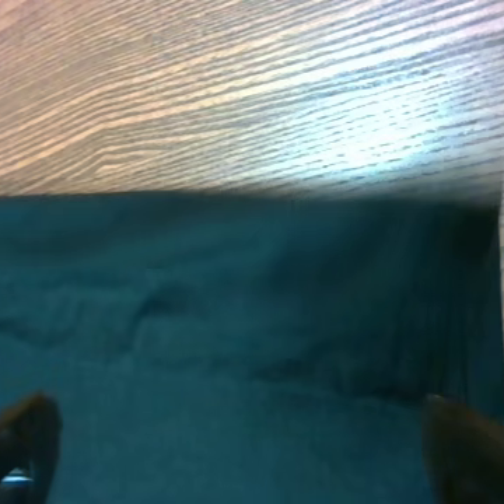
Query: The gripper tips — how far from the cloth at (237, 329)?
Result: 6.0 inches
